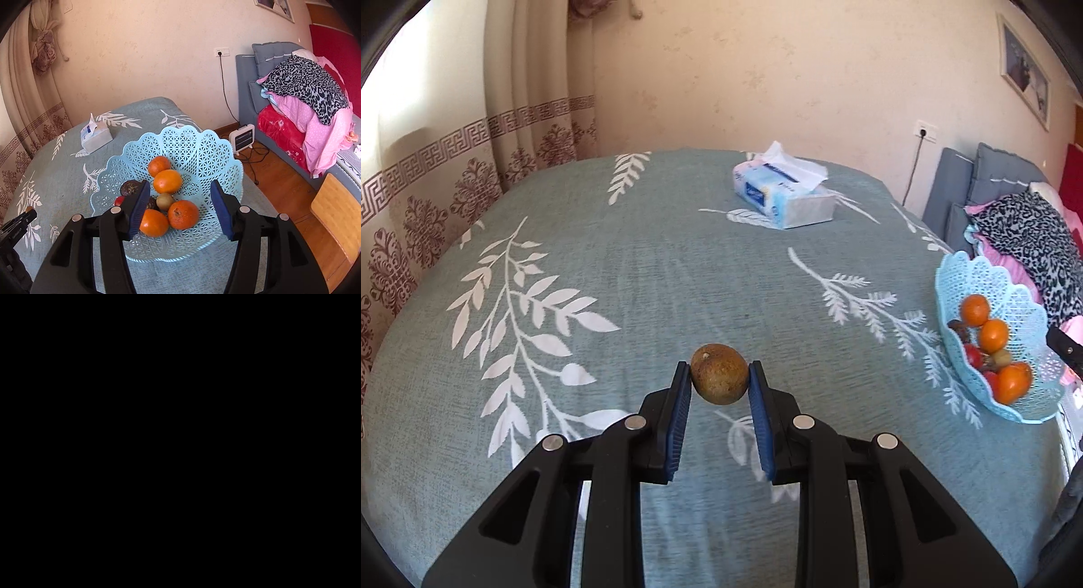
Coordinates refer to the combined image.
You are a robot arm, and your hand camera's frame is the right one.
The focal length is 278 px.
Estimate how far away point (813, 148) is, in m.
1.02
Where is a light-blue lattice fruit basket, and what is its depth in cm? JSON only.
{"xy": [952, 281], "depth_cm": 23.0}
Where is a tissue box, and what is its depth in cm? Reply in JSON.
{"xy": [783, 194], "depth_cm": 30.1}
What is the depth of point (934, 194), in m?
1.12
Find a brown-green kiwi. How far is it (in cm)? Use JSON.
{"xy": [719, 378], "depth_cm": 10.7}
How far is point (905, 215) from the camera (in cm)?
40.6
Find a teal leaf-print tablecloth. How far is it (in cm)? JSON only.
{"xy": [642, 281], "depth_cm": 25.0}
